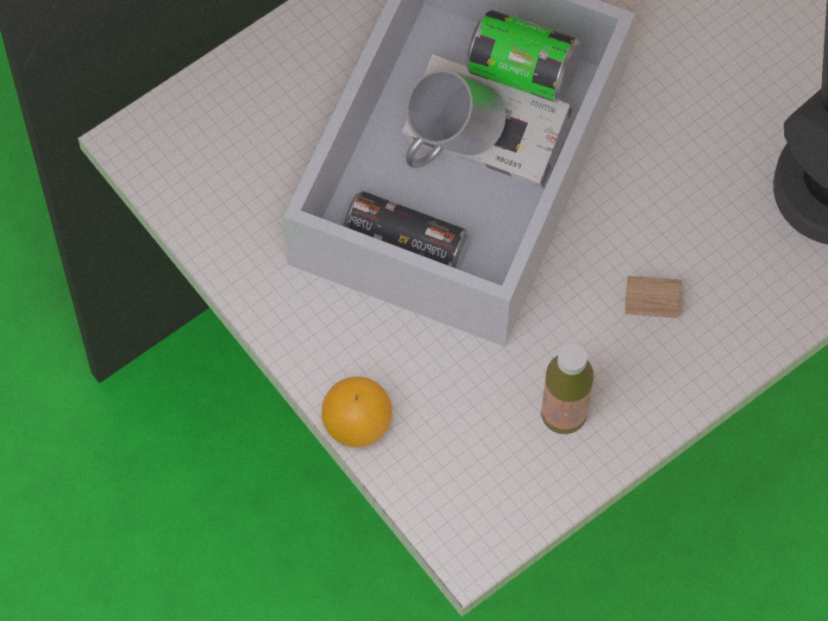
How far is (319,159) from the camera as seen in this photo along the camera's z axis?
290.2 cm

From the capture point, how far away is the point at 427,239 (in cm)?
293.7

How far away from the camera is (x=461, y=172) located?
3.028m

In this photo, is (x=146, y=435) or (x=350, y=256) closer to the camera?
(x=350, y=256)

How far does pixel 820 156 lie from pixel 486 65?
0.375m

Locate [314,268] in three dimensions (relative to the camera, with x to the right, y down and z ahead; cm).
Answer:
(-11.0, -4.6, 296.4)

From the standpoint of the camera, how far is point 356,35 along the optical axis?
10.180 ft

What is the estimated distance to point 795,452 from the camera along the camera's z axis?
12.686 ft

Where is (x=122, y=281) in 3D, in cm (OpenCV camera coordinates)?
(-40.0, -4.0, 368.3)

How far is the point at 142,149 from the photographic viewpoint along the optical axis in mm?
3041

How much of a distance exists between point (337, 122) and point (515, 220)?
23.7 centimetres

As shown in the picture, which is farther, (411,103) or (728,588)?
(728,588)

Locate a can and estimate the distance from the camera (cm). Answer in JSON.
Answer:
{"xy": [408, 228], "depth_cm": 294.1}

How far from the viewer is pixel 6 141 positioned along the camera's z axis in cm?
406.5

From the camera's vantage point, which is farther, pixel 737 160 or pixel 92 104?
pixel 92 104

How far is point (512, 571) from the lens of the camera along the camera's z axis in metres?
2.840

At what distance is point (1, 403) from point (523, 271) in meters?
1.272

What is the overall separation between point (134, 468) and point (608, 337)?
110.7 cm
